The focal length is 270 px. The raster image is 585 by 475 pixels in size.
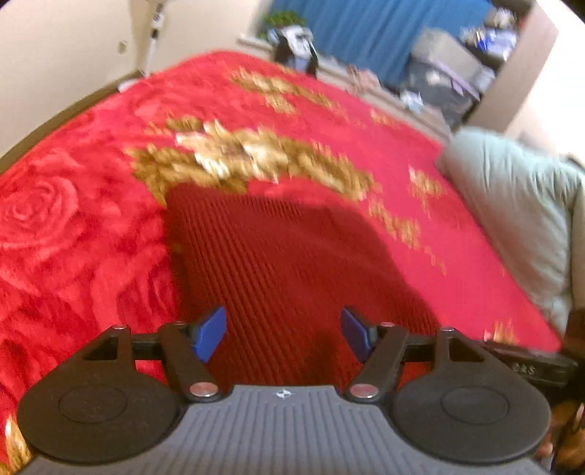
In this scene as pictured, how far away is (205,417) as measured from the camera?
0.049 metres

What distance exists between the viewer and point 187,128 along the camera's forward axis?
483 millimetres

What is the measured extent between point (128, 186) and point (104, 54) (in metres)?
1.628

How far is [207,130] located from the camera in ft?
1.657

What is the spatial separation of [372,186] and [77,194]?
0.578 metres

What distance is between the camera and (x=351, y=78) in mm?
1644

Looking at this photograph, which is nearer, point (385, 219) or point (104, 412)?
point (104, 412)

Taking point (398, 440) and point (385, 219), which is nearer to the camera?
point (398, 440)

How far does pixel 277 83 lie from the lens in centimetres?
93.8

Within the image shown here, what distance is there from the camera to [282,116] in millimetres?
698

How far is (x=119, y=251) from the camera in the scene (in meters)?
0.263

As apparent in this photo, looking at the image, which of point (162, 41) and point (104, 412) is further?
point (162, 41)

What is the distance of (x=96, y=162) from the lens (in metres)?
0.331

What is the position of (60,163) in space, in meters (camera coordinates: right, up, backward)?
(-0.351, 0.127, -0.301)

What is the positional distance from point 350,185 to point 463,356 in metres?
0.519

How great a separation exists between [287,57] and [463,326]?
5.961 feet

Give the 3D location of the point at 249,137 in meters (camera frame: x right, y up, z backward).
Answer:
(-0.075, 0.228, -0.544)

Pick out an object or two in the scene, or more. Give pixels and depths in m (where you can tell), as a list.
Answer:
- red blanket (73, 227): 0.253 m
- red knit garment (285, 255)
